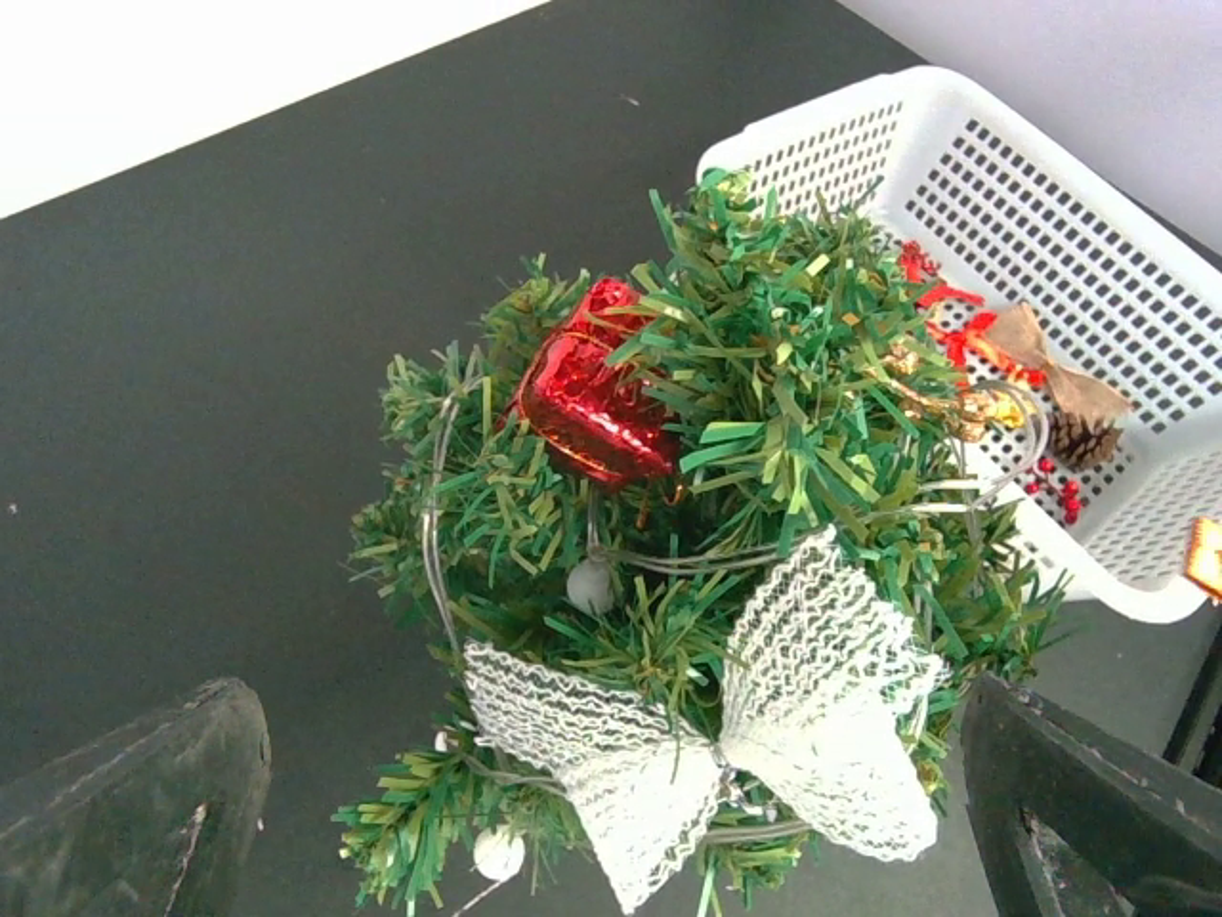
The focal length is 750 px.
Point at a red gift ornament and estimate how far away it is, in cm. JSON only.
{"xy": [596, 415], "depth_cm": 15.8}
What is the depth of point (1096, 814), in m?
0.07
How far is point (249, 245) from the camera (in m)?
0.48
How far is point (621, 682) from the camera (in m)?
0.15
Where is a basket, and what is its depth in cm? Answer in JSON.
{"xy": [1020, 224], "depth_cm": 53.5}
